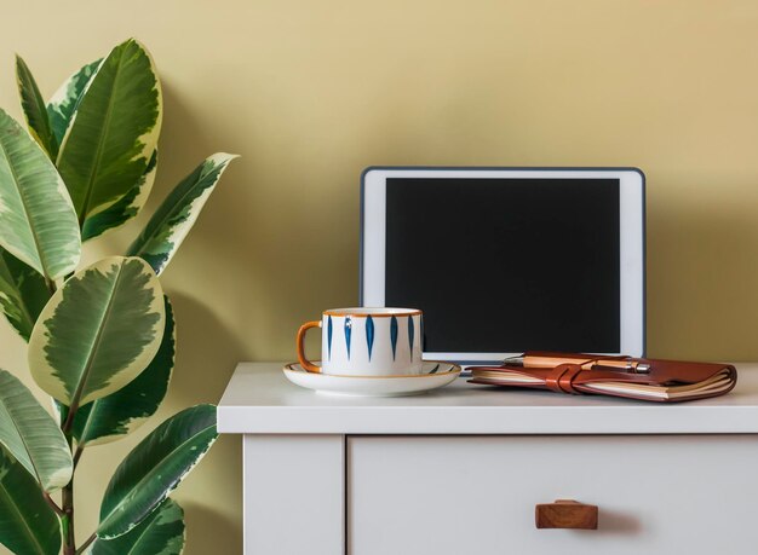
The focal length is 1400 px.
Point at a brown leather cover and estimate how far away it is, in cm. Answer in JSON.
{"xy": [597, 374], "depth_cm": 114.7}
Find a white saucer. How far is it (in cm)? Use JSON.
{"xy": [374, 382], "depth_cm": 111.3}
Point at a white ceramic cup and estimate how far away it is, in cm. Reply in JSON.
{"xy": [366, 342], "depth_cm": 113.1}
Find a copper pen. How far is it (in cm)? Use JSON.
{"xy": [581, 362], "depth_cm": 117.4}
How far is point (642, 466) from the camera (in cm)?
109.6
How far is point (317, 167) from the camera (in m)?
1.40
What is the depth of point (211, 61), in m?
1.39
